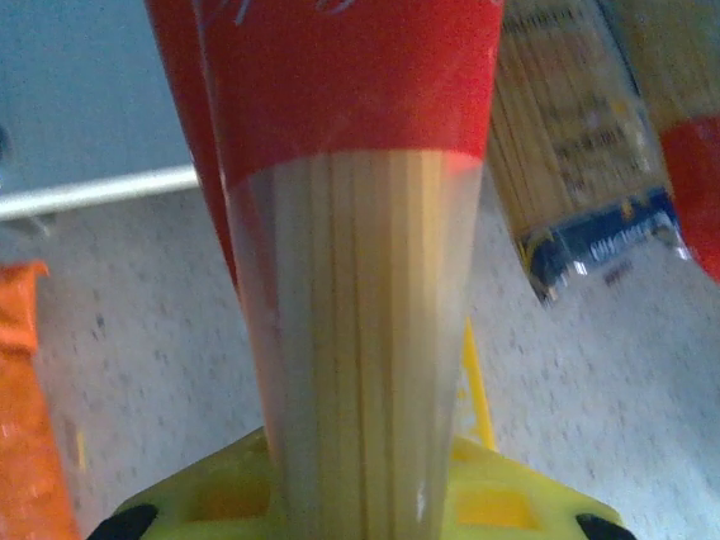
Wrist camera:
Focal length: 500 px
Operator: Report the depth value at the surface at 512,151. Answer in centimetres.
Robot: Roughly 20.1 centimetres from the viewpoint.
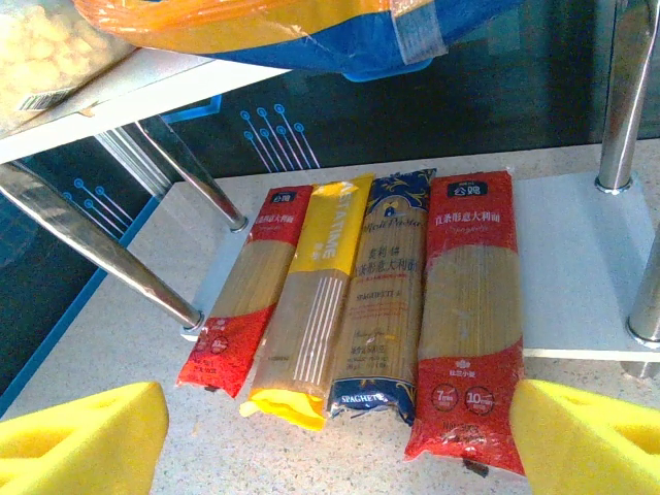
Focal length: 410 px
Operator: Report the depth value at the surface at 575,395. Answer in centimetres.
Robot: Roughly 8.1 centimetres from the viewpoint.
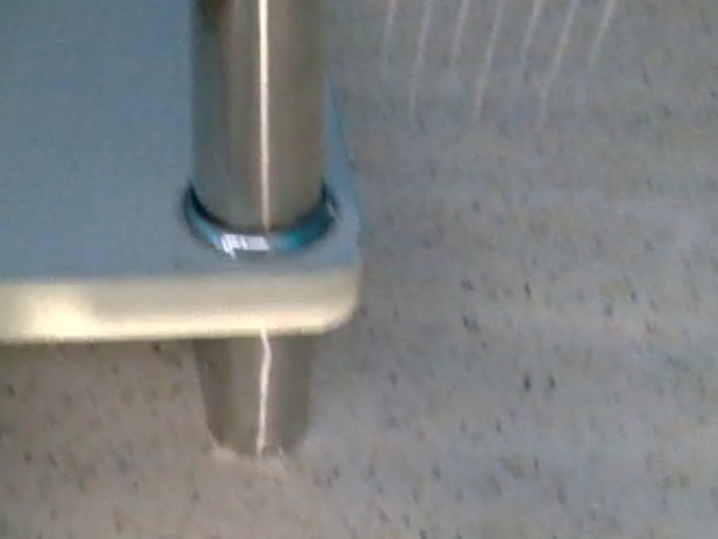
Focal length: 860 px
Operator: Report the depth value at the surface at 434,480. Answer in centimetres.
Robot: Roughly 20.4 centimetres from the viewpoint.
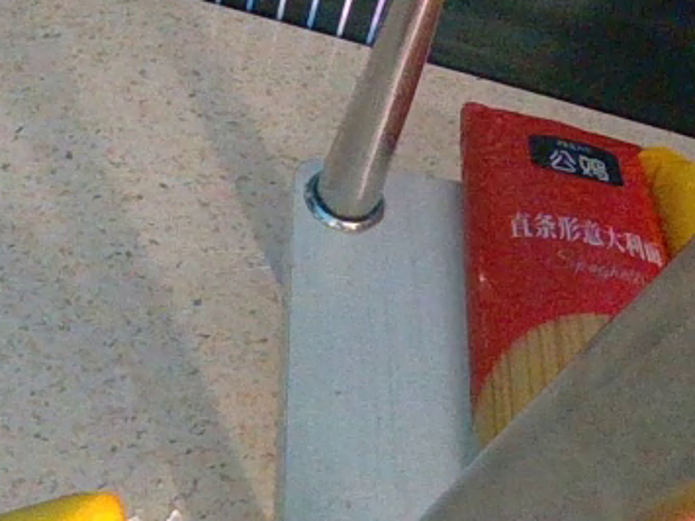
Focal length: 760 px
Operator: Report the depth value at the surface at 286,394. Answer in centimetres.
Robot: Roughly 24.0 centimetres from the viewpoint.
